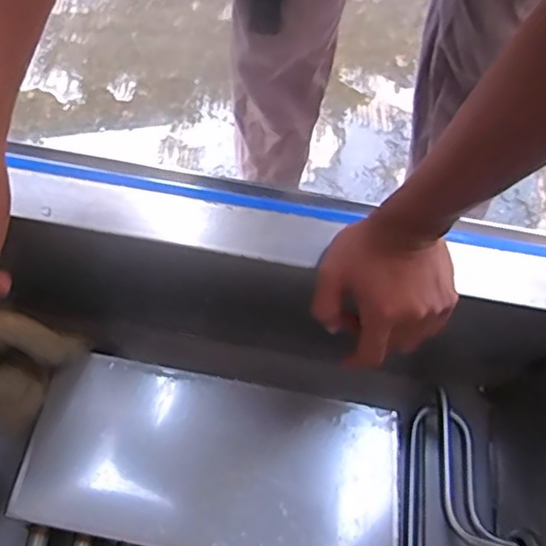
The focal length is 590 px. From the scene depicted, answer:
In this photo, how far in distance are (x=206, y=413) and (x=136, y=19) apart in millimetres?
1058

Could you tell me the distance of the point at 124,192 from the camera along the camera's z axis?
51.3 cm

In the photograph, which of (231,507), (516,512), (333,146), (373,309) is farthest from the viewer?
(333,146)

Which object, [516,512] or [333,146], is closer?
[516,512]

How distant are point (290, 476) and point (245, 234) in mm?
229

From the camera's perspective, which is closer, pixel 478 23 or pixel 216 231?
pixel 216 231

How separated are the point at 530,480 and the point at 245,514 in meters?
0.304

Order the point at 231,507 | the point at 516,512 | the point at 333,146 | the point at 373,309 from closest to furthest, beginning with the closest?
the point at 373,309, the point at 231,507, the point at 516,512, the point at 333,146

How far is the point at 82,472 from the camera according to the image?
513mm

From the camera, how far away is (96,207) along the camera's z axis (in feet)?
1.645

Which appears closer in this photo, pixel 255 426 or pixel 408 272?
pixel 408 272

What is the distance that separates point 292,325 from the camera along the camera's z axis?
0.726 meters

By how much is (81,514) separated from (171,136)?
83.8 cm

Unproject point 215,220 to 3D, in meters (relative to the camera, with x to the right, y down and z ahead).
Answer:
(-0.054, -0.046, 0.517)

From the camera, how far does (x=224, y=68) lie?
1.274m

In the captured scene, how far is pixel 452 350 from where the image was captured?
2.284ft

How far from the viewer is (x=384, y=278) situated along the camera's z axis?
478 mm

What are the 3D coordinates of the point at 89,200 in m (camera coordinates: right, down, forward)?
(-0.164, -0.064, 0.502)

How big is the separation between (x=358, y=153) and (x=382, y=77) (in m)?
0.221

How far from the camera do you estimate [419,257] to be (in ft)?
1.591

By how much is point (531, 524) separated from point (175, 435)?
34.9cm

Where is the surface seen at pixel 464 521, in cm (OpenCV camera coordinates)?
(17.7, 23.8, 59.7)

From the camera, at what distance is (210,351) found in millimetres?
700
